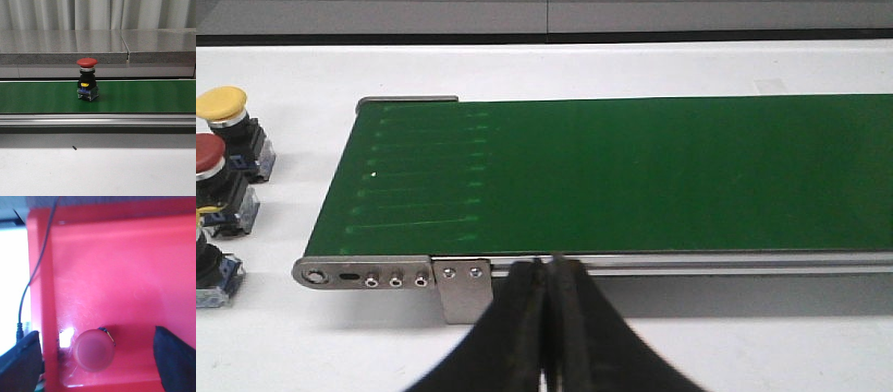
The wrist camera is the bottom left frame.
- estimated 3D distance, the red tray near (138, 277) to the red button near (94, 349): 0.128 m
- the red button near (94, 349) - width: 0.038 m
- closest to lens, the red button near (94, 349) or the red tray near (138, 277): the red button
